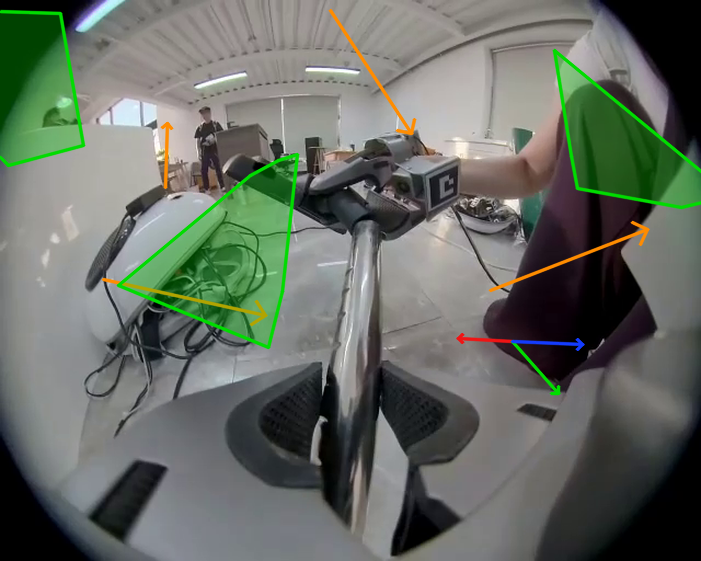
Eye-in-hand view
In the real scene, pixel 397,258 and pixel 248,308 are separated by 43.0 centimeters, point to point.
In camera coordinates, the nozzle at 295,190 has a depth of 20.3 centimeters.
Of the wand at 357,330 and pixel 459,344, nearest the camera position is the wand at 357,330.
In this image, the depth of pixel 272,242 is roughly 57.1 centimeters.
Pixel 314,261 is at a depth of 47.2 centimeters.
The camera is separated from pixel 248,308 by 32.6 centimeters.
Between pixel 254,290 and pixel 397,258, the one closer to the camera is pixel 254,290.
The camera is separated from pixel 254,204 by 118.2 centimeters.
